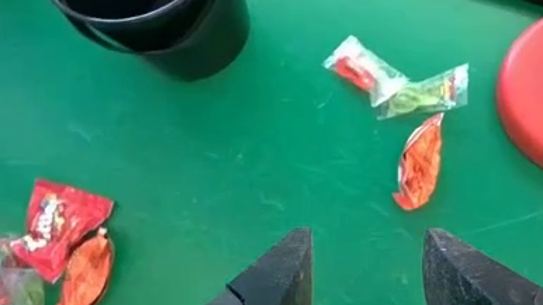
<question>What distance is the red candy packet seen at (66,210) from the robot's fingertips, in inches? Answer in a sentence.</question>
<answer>The gap between the jaw tips and the red candy packet seen at (66,210) is about 14.6 in.</answer>
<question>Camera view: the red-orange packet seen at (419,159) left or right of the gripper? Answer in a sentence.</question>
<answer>In this image, the red-orange packet seen at (419,159) sits on the gripper's right.</answer>
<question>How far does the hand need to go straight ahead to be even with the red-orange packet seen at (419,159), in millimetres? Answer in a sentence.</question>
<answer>Counting only the direction the gripper points, the red-orange packet seen at (419,159) is ahead of the jaw tips by 246 mm.</answer>
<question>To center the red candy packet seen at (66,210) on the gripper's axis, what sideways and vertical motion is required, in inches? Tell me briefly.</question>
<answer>Shift 9.5 in to the left and 4.2 in down.</answer>
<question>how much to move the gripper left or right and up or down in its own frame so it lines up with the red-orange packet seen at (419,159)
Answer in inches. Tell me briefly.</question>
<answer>It's 2.1 in to the right and 2.2 in down.</answer>
